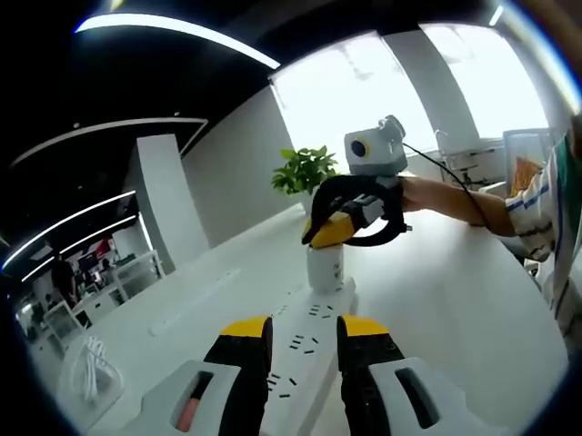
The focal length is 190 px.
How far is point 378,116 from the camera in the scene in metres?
1.783

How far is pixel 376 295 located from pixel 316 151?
0.867 metres

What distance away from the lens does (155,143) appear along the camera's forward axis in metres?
2.252

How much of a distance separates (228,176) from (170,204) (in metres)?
1.079

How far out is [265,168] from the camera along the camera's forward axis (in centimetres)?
261.7

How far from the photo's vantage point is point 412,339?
131 mm

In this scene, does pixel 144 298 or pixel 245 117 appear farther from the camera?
pixel 245 117

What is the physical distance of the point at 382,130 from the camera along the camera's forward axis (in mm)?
193

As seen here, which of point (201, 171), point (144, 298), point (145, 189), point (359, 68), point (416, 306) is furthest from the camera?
point (201, 171)

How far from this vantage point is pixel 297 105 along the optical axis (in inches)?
84.48

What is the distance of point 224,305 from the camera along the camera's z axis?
1.052ft

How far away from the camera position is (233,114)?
99.49 inches

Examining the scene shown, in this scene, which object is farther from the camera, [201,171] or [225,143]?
[201,171]

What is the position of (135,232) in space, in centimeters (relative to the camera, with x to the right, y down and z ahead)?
(-435.6, 13.0, 373.2)

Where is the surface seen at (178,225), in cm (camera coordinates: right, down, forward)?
(-193.9, -3.8, 264.6)

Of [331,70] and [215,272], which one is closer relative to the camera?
[215,272]

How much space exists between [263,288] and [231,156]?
115.44 inches

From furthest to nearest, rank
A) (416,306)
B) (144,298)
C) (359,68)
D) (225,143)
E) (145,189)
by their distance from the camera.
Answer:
(225,143) > (145,189) > (359,68) > (144,298) > (416,306)

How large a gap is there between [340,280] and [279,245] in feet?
1.328

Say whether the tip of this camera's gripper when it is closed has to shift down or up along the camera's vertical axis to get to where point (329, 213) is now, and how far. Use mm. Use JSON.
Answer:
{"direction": "up", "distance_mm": 66}

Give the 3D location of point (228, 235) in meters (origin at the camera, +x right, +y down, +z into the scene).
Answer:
(-1.303, 0.141, 3.366)

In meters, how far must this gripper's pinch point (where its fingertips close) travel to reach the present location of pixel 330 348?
0.068

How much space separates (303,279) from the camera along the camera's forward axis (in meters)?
0.329

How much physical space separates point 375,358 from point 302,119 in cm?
258.4

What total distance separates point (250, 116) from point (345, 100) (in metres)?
1.397

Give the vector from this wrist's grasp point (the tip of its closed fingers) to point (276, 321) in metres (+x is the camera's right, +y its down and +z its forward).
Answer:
(-0.021, 0.048, 0.061)

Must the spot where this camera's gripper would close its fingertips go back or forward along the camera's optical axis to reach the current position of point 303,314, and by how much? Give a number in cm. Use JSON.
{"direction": "forward", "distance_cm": 5.8}
